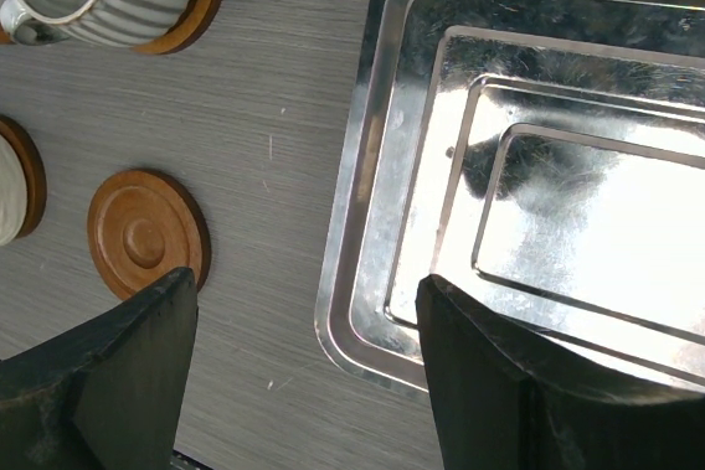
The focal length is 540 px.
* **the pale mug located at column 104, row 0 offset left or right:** left: 107 millimetres
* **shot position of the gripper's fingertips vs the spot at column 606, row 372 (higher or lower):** higher
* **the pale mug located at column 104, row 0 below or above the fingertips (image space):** above
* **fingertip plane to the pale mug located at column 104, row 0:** 185 millimetres
